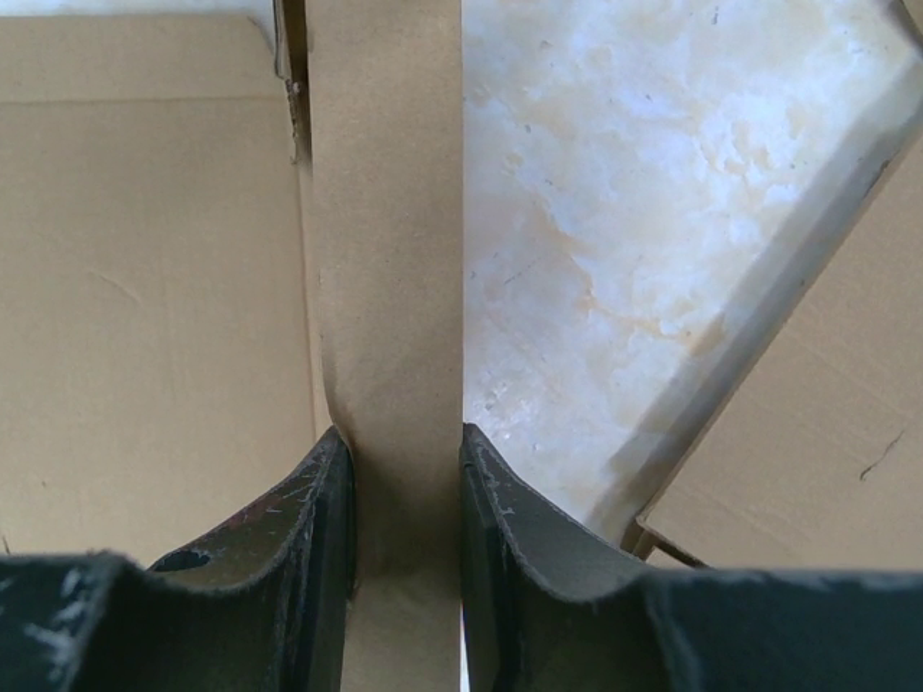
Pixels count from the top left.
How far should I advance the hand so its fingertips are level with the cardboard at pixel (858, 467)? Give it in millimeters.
Roughly 36 mm
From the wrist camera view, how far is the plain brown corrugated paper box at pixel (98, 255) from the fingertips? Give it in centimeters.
Roughly 16.3 cm
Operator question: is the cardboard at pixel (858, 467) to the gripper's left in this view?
No
